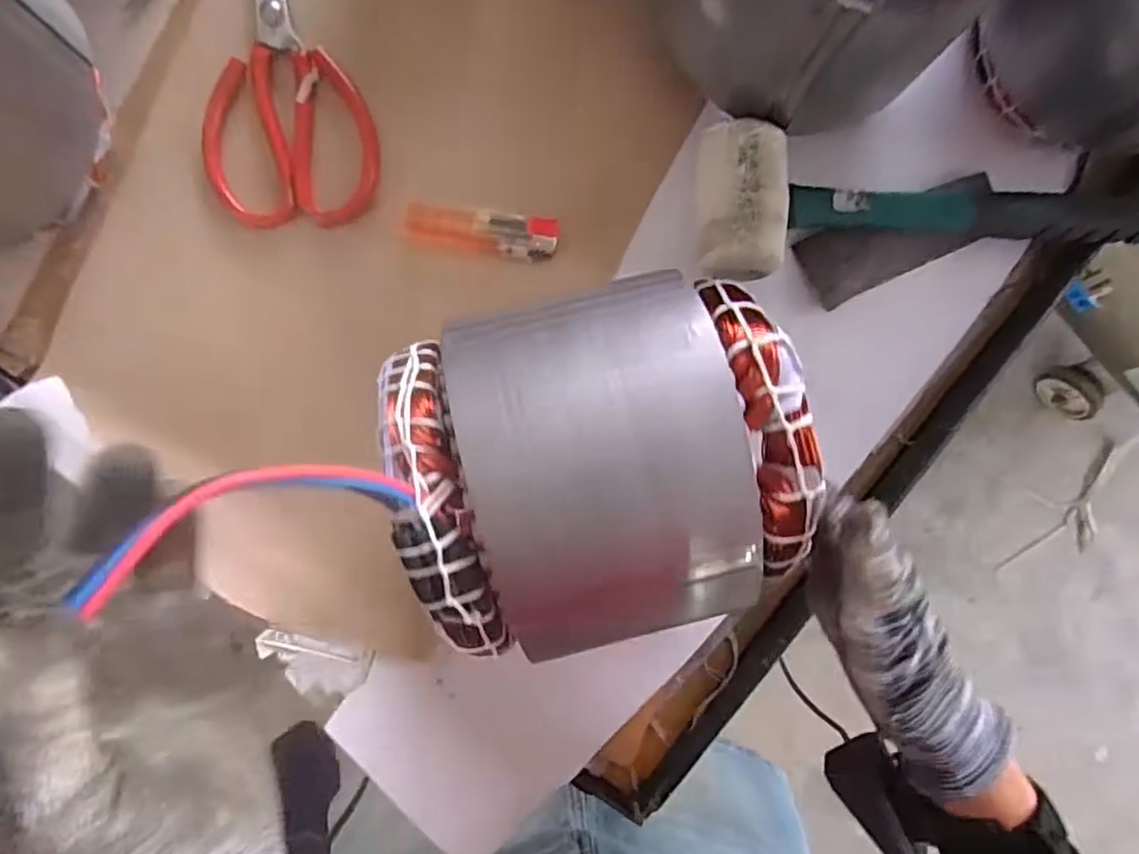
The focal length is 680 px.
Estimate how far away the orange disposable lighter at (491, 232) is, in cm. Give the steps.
Edges: (404, 222), (558, 242)
Real size ≈ 8.5 cm
Apparent size = √((558 − 404)² + (242 − 222)²) = 155 px
Depth = focal length × real size / apparent size = 680 × 8.5 / 155 = 37.3 cm
